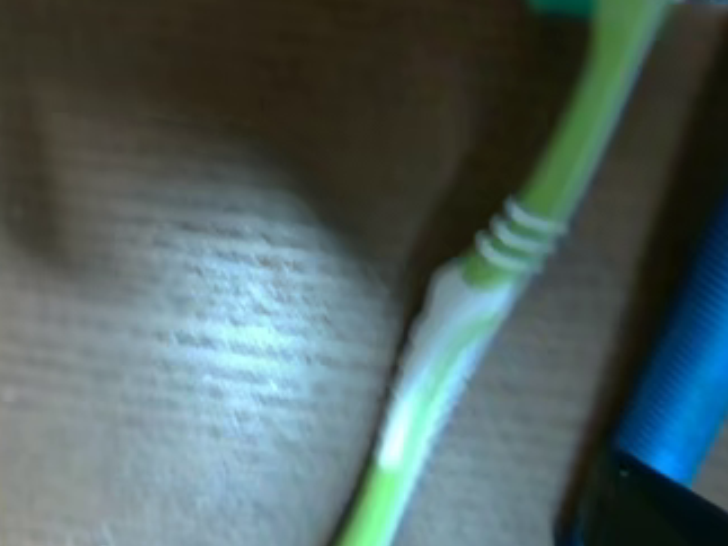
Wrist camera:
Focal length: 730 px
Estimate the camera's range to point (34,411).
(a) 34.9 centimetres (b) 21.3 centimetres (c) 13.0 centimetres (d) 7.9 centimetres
c
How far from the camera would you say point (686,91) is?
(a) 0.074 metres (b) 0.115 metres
b
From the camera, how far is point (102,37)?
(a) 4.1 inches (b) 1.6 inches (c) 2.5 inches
a
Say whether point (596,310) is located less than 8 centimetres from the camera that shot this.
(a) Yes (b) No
b
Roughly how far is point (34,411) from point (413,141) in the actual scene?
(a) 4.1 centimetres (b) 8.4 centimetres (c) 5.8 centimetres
b
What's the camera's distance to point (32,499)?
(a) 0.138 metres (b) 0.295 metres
a
